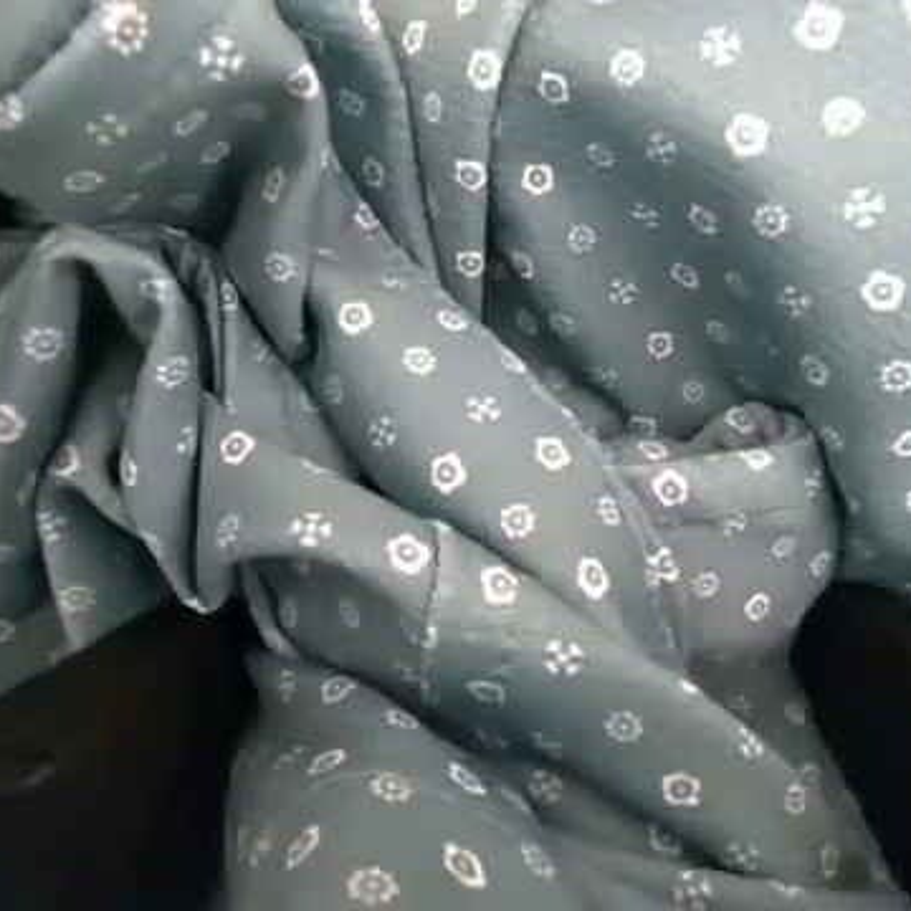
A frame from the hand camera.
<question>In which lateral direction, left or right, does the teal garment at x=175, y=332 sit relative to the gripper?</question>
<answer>I'm going with left.</answer>
